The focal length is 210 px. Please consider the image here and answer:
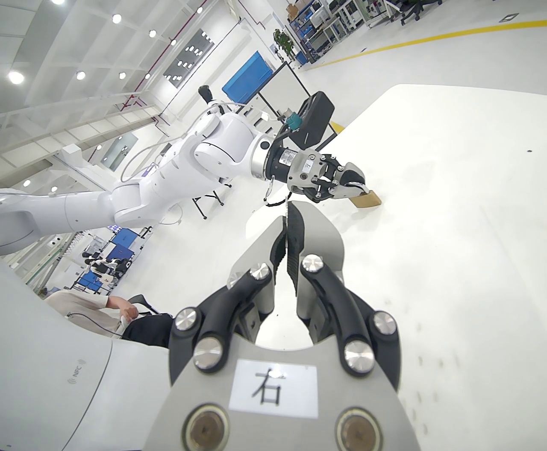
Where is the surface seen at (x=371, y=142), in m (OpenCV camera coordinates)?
(0.212, -0.162, 0.448)

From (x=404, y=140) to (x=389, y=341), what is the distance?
1.369 ft

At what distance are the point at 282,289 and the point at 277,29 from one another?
6.238m

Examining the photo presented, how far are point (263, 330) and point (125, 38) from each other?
555.2cm

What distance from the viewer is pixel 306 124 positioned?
23.6 cm

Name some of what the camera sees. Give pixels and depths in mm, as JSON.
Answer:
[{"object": "lock", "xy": [368, 198], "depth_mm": 326}]

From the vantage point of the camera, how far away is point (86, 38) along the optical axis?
2844 mm

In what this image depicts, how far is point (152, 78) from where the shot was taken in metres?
4.958

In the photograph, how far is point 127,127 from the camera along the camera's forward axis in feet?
15.840

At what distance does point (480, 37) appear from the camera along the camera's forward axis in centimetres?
149.0

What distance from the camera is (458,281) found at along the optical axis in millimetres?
195

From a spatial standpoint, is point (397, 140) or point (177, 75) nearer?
point (397, 140)

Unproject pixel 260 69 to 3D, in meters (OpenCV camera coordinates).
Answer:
(-0.139, -1.386, 1.894)

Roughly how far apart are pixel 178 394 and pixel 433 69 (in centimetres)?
255.0

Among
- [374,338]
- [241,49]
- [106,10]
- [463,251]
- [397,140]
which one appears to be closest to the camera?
[374,338]

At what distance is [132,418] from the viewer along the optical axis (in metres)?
0.291

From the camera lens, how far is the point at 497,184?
0.219 meters

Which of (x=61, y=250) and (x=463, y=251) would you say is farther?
(x=61, y=250)
